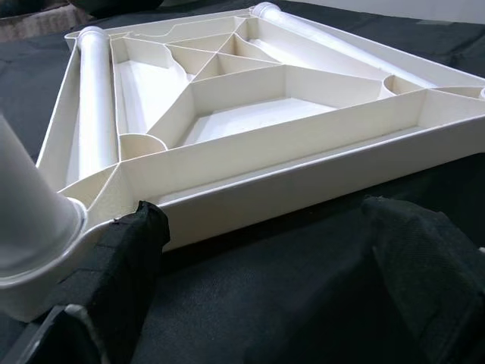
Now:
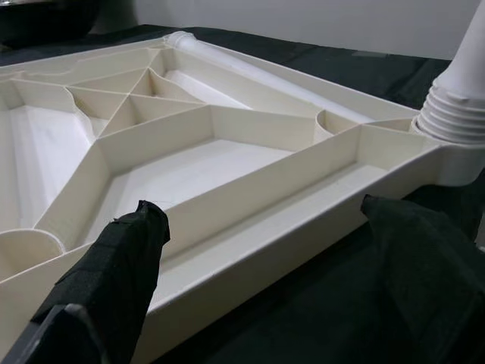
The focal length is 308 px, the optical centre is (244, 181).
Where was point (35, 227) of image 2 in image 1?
[147, 133]
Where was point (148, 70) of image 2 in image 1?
[233, 35]
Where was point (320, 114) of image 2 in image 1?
[387, 78]
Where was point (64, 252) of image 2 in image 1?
[166, 149]
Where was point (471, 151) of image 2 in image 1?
out of view
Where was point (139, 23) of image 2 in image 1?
out of view
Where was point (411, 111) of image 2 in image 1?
out of view
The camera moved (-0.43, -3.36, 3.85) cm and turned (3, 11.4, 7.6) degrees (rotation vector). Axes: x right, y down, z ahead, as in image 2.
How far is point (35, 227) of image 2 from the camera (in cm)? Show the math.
Match in image 1: (147, 133)
Lens distortion: small
Without the rotation = (147, 133) rotated by (-3, -11.4, -7.6) degrees = (70, 164)
Shift in y = 164 - 227 = -63 px
Pixels from centre = 164 - 181 = -17 px
Depth = (focal length * move down - pixels from centre * move ahead) / shift = (308 * (-3.36) - (-17) * 3.85) / (-63) = (-1034.88 - (-65.45)) / (-63) = -969.43 / (-63) = 15.4 cm
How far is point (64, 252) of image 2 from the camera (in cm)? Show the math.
Match in image 1: (166, 149)
Lens distortion: small
Without the rotation = (166, 149) rotated by (-3, -11.4, -7.6) degrees = (94, 179)
Shift in y = 179 - 252 = -73 px
Pixels from centre = 179 - 181 = -2 px
Depth = (focal length * move down - pixels from centre * move ahead) / shift = (308 * (-3.36) - (-2) * 3.85) / (-73) = (-1034.88 - (-7.7)) / (-73) = -1027.18 / (-73) = 14.1 cm
